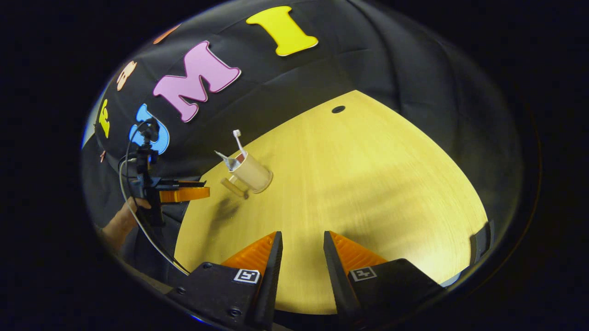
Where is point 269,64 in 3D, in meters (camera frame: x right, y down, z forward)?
(-0.106, -0.497, 0.460)

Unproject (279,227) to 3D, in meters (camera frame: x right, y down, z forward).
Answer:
(-0.028, 0.118, 0.248)

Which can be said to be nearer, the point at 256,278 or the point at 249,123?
the point at 256,278

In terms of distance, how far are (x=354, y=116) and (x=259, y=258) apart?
0.410 m

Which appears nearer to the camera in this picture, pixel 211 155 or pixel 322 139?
pixel 322 139

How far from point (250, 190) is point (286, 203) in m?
0.151

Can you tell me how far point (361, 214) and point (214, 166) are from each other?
0.938 metres

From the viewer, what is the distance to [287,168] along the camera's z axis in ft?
1.175

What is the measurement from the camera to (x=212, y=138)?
715mm

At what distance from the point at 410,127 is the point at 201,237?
67.4 centimetres

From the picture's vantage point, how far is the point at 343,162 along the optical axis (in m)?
0.267

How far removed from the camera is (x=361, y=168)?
23.2cm

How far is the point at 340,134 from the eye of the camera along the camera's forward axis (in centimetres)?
33.2

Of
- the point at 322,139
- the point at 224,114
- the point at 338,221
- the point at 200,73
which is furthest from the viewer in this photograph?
the point at 224,114

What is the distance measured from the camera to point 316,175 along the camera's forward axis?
11.28 inches

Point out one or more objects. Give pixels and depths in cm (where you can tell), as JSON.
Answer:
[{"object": "cup", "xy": [252, 175], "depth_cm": 34.2}, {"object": "toothbrush", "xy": [238, 137]}]

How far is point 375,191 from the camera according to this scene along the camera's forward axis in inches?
7.49

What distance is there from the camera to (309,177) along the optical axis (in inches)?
11.55
